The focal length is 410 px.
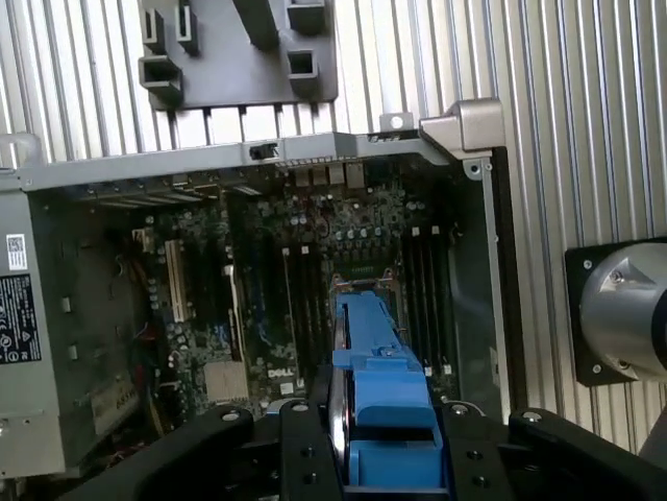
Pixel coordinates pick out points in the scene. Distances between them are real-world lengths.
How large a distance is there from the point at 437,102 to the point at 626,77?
208 mm

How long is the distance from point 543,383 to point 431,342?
0.500ft

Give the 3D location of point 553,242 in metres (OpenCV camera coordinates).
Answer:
(0.249, -0.015, 0.462)

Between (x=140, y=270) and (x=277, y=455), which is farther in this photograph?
(x=140, y=270)

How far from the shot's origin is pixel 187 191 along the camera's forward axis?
35.3 cm

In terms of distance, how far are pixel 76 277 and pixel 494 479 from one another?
0.36 meters

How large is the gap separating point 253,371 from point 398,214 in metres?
0.23

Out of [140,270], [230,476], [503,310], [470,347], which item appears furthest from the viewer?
[140,270]

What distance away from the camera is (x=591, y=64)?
0.44m

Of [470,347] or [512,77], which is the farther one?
[512,77]

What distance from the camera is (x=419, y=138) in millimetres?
300

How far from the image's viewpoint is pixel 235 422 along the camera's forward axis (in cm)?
9.9

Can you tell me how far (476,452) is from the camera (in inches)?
3.44

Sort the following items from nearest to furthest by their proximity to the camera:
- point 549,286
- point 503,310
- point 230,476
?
point 230,476 < point 503,310 < point 549,286

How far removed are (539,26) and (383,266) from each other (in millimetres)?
310

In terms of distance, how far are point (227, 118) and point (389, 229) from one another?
0.21 m

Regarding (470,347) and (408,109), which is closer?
(470,347)

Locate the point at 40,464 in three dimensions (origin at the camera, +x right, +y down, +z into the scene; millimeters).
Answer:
(-219, 156, 305)

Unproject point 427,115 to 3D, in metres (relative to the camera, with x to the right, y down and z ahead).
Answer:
(0.103, -0.153, 0.447)

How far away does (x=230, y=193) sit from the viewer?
0.39m

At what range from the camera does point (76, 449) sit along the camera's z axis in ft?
1.05

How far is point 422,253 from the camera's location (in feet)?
1.45

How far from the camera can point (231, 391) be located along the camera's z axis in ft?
1.46
